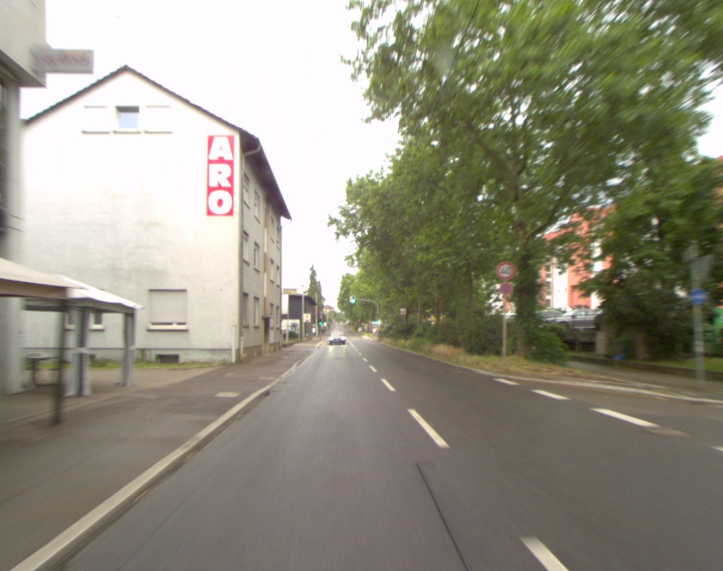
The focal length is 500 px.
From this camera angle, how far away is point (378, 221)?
1418 inches

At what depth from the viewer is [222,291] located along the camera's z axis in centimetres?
2169

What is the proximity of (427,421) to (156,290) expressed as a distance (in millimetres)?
16691

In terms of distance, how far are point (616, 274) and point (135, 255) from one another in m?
21.7

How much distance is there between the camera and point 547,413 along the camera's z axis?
9307 mm

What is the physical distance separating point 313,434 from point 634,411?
251 inches

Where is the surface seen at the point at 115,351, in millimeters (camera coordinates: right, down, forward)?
(-10989, 2944, 21323)

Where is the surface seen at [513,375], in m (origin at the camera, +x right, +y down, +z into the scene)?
(4.59, 2.78, 15.19)

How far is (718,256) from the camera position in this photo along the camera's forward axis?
1530cm

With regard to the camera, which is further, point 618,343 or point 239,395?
point 618,343

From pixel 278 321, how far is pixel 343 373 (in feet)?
56.2

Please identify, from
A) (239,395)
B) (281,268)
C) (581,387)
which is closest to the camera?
(239,395)

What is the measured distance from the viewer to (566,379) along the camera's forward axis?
1424 cm

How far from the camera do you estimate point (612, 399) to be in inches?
464

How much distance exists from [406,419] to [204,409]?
4.16 metres

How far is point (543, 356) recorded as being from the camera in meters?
17.5

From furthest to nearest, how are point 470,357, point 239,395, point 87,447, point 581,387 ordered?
point 470,357 > point 581,387 > point 239,395 > point 87,447

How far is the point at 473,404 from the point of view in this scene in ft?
34.4

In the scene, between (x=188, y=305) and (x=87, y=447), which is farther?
(x=188, y=305)

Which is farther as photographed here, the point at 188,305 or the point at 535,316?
the point at 188,305

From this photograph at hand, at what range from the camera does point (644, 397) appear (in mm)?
11861

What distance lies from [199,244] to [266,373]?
23.5 feet

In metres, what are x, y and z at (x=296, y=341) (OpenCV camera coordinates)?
(-6.76, 5.76, 50.00)
